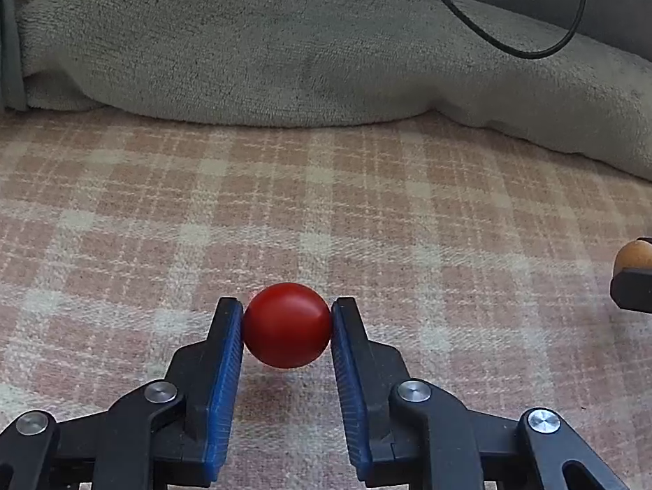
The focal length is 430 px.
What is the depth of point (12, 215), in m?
0.156
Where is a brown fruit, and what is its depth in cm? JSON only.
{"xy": [636, 256], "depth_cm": 14.4}
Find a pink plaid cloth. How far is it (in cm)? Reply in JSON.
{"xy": [128, 239], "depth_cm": 16.0}
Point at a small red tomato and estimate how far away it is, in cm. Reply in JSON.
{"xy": [288, 324], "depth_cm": 11.1}
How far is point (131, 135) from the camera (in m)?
0.197
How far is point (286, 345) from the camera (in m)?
0.111
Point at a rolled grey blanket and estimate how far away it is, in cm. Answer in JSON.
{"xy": [295, 34], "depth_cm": 20.1}
